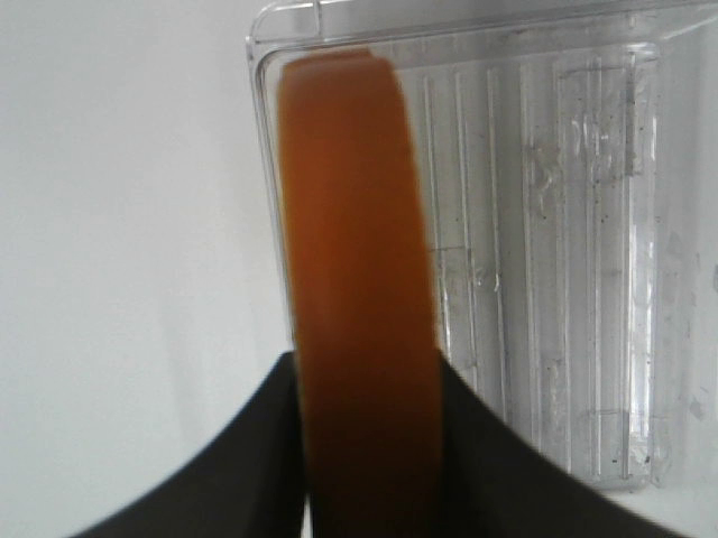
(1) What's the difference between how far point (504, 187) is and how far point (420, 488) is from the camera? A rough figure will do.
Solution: 12 cm.
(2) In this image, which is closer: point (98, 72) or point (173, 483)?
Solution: Point (173, 483).
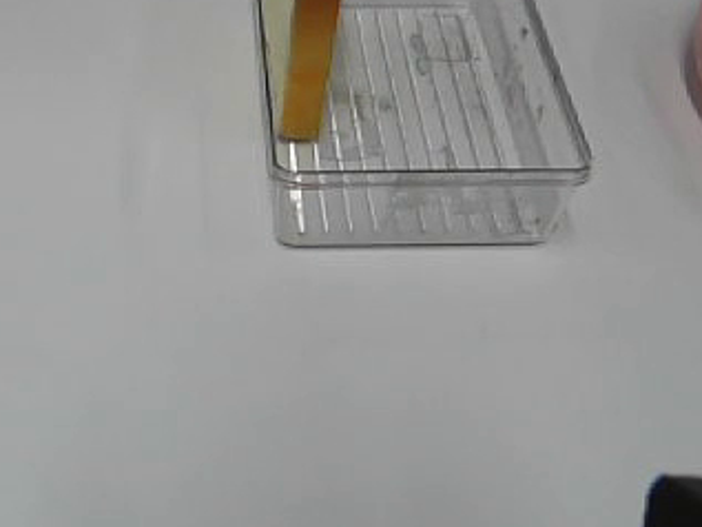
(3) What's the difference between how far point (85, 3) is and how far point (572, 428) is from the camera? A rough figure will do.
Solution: 15 cm.
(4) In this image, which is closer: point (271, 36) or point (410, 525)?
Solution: Point (410, 525).
